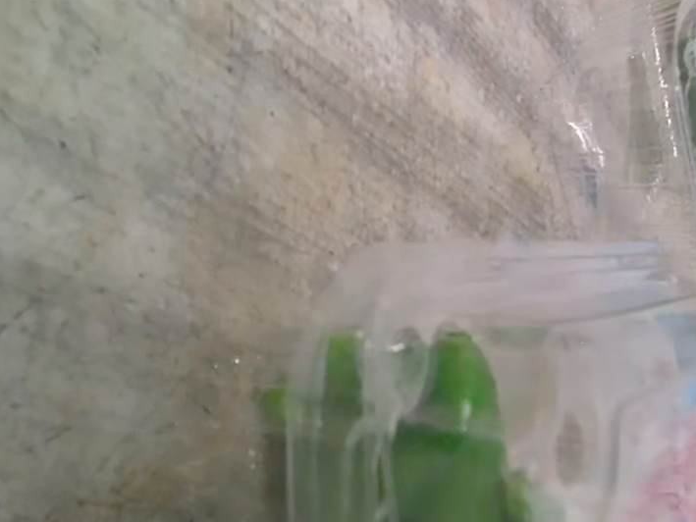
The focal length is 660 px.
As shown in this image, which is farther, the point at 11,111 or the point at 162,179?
the point at 162,179

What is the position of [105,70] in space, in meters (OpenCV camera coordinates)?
(-0.043, -0.031, 0.114)

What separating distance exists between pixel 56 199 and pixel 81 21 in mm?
29

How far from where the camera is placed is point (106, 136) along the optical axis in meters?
0.114

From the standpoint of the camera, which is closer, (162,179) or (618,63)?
(162,179)

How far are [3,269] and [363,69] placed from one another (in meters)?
0.101

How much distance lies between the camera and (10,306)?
10.0cm

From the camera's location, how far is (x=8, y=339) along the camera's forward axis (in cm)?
10.0

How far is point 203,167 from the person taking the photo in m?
0.130

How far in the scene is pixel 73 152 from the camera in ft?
0.359

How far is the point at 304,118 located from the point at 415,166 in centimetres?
4.4

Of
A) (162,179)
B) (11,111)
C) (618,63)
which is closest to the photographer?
(11,111)

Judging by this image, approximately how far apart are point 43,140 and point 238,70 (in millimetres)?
46

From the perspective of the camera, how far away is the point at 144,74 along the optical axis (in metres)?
0.121

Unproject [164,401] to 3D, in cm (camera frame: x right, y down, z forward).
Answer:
(-3.5, 2.5, 12.1)

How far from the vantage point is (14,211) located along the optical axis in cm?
10.1

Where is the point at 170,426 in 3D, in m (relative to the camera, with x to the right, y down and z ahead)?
(-0.034, 0.029, 0.121)

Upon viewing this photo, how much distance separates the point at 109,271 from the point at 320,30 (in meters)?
0.077

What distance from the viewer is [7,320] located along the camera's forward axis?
0.326ft

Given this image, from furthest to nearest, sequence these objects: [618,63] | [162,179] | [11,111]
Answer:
[618,63], [162,179], [11,111]

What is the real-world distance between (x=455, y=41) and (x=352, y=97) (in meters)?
0.054

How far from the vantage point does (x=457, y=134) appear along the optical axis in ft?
0.666
